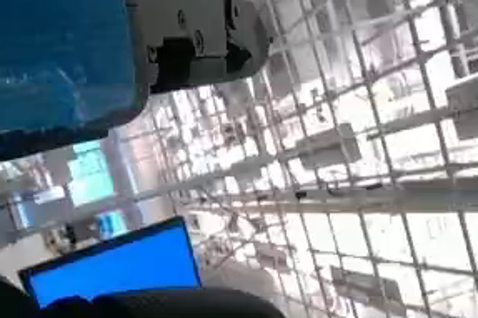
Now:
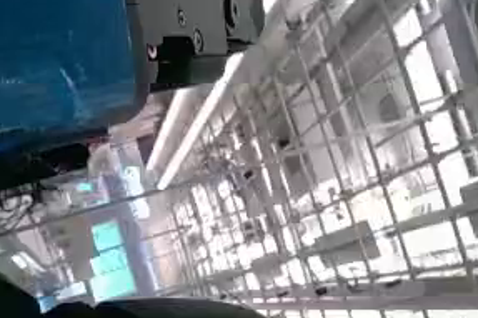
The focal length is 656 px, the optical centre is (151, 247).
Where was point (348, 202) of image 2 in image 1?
[331, 103]
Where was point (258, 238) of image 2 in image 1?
[239, 141]
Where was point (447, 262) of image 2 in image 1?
[428, 165]
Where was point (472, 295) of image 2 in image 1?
[451, 198]
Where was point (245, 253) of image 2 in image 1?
[225, 157]
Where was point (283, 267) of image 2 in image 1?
[264, 170]
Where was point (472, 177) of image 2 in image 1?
[458, 78]
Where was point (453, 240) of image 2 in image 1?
[436, 143]
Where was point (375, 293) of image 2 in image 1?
[355, 197]
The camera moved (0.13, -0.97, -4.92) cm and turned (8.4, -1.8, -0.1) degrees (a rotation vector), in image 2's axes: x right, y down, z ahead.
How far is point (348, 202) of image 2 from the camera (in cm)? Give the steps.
In image 1: (331, 103)
Lens distortion: small
With the camera's turn undone = (331, 103) rotated by (-8.4, 1.8, 0.1) degrees = (350, 201)
Disparity in x = 350 − 348 = 2 px, too small to triangulate
Estimated depth ≈ 455.7 cm
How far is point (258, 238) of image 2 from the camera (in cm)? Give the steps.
In image 1: (239, 141)
Lens distortion: small
With the camera's turn undone = (239, 141) rotated by (-8.4, 1.8, 0.1) degrees = (259, 238)
Disparity in x = 259 − 258 = 1 px, too small to triangulate
Estimated depth ≈ 600.3 cm
